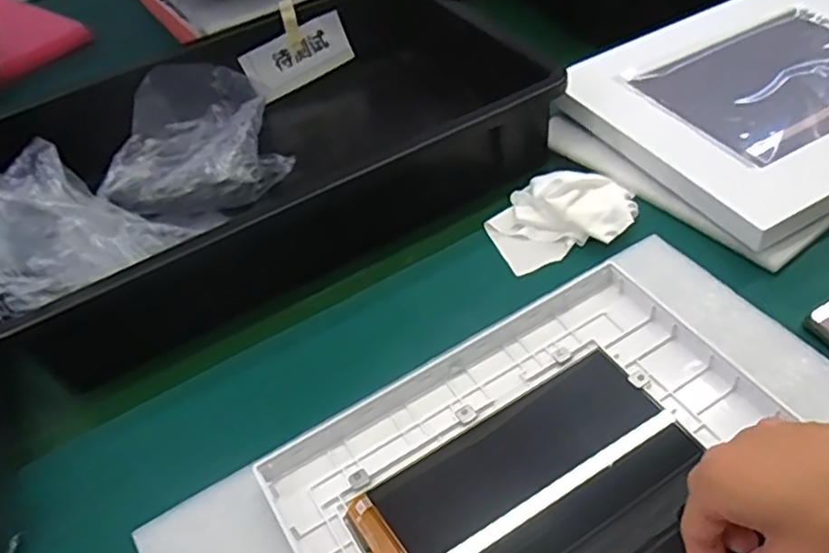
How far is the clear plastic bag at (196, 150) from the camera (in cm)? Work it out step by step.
Endpoints: (110, 164), (295, 163)
Real size ≈ 14.6 cm
Size in the image = √((295 − 110)² + (164 − 163)²) = 185 px
Focal length ≈ 670 px
Depth = focal length × real size ÷ size in the image = 670 × 14.6 ÷ 185 = 52.9 cm
